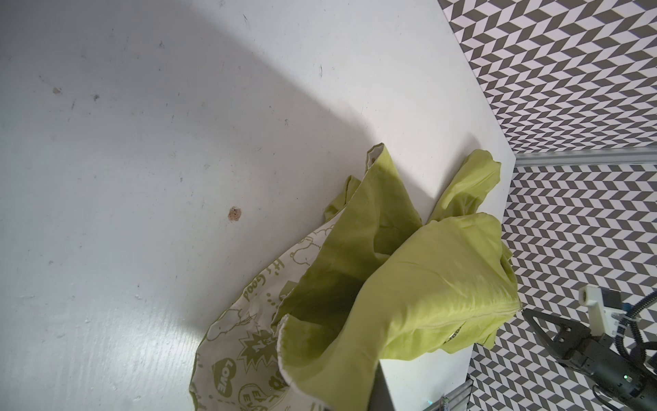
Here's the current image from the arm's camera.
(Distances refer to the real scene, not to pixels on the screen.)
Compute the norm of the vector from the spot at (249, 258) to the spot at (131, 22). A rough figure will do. Taking depth into account, the spot at (249, 258) and the spot at (131, 22) are 18 centimetres apart.
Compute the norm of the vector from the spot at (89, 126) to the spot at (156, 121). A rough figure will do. Taking depth into account, the spot at (89, 126) and the spot at (156, 121) are 3 centimetres apart.
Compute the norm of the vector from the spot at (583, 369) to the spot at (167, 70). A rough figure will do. Taking depth into account, the spot at (583, 369) and the spot at (167, 70) are 65 centimetres apart.
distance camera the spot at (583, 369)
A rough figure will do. The distance between the lens and the spot at (583, 369) is 37 centimetres.
